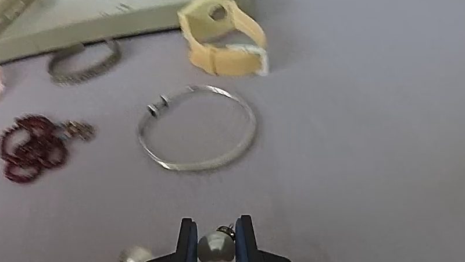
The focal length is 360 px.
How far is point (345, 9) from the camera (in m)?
0.325
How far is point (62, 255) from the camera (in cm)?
15.7
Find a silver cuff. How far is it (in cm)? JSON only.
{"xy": [153, 111], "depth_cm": 22.5}
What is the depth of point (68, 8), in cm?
41.8
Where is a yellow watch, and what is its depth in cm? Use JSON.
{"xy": [208, 17], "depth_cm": 27.6}
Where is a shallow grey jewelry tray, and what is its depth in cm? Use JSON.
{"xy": [128, 1], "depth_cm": 40.2}
